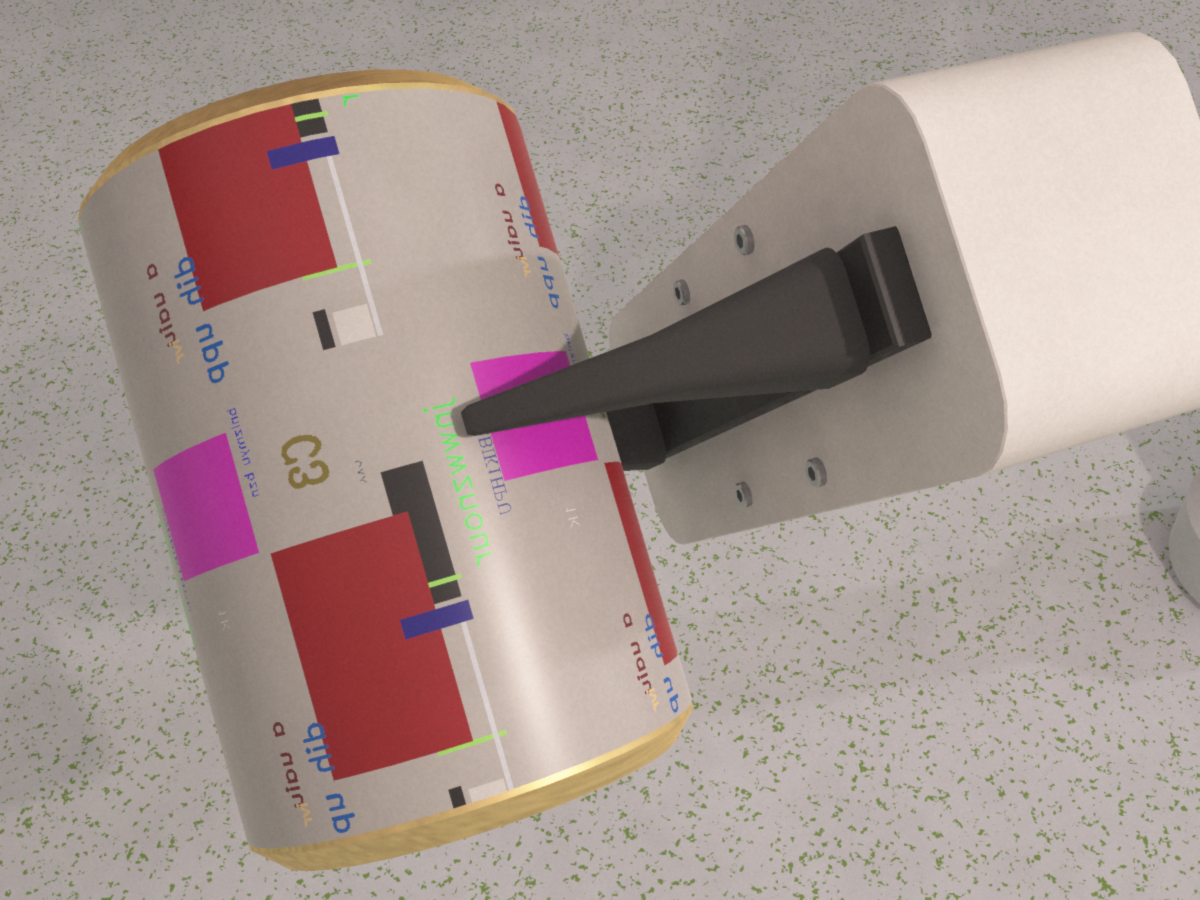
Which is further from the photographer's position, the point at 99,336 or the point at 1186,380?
the point at 99,336

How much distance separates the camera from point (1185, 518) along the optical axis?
0.508m

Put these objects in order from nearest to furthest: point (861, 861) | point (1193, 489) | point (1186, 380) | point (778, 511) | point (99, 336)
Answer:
point (1186, 380)
point (778, 511)
point (861, 861)
point (1193, 489)
point (99, 336)

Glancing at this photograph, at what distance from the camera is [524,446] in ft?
0.612

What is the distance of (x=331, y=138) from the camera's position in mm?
183

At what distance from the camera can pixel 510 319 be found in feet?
0.627

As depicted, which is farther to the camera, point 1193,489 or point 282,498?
point 1193,489

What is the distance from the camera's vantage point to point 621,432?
26.5 centimetres

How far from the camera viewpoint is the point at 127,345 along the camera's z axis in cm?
19.4

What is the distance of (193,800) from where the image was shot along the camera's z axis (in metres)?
0.479

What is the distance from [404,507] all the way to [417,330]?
0.025m

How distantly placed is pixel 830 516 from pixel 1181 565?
139mm

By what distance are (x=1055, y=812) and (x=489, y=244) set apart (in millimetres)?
355

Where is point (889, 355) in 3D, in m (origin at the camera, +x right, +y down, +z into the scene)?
(0.040, -0.013, 0.181)

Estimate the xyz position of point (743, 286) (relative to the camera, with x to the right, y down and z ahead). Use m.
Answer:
(0.025, -0.028, 0.225)

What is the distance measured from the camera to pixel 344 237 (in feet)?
0.594

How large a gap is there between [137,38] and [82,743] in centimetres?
55.3

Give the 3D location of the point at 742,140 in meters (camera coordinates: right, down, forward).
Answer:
(0.083, -0.179, 0.751)

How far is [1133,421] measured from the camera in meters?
0.173

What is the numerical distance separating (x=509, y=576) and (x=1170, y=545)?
1.387 ft

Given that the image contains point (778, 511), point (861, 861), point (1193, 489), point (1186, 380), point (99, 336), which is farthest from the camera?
point (99, 336)

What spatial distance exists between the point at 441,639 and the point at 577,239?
21.16 inches

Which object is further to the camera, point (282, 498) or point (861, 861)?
point (861, 861)
